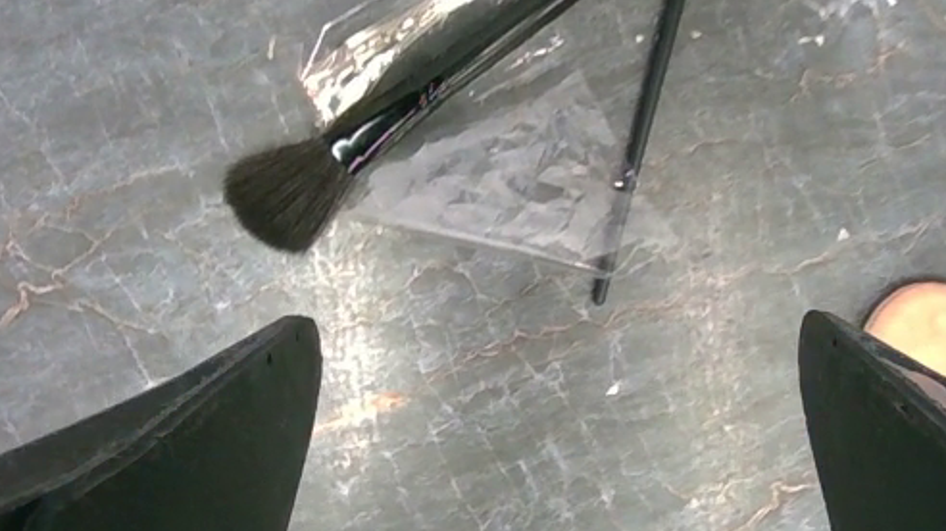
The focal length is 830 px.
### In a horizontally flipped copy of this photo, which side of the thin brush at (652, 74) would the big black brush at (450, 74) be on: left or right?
right

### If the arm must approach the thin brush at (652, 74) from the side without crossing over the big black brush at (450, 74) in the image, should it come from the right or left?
right

